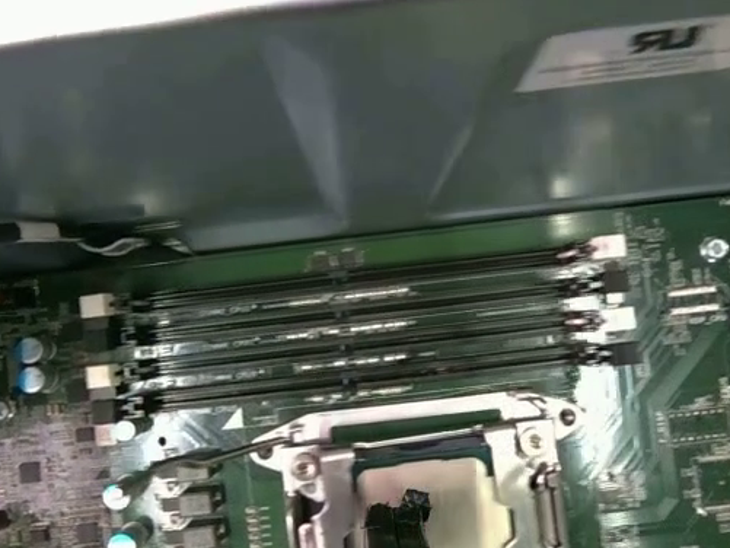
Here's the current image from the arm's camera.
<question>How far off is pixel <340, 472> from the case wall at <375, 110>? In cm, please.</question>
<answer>11.9 cm</answer>
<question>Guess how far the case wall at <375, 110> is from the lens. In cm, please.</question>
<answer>8.6 cm</answer>
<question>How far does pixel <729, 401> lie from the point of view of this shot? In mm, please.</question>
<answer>179 mm</answer>
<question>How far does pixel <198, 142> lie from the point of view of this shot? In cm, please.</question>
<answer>9.4 cm</answer>
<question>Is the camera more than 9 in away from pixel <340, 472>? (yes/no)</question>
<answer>no</answer>
